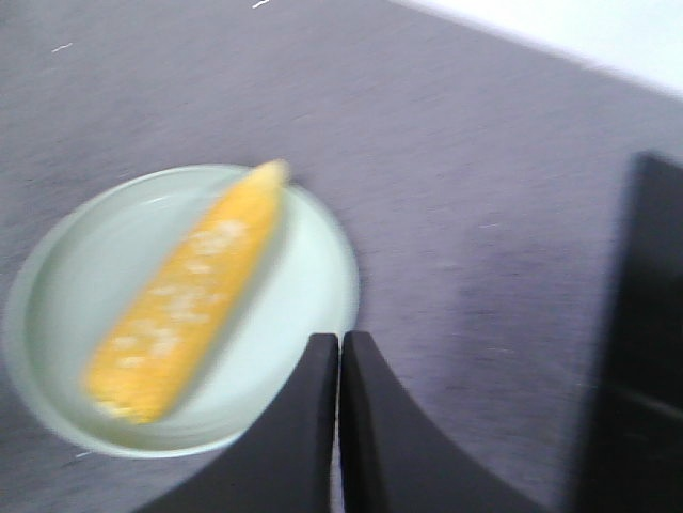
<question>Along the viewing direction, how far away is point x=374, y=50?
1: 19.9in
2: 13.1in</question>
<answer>1</answer>
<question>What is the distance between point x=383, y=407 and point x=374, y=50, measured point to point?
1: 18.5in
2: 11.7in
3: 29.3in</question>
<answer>1</answer>
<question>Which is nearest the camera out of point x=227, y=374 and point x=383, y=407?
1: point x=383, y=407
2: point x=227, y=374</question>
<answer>1</answer>
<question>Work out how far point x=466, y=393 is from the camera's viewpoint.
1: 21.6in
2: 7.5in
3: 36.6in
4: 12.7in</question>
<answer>4</answer>
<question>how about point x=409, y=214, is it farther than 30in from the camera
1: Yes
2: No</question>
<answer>2</answer>
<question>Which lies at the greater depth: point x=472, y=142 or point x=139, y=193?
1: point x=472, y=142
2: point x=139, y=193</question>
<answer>1</answer>
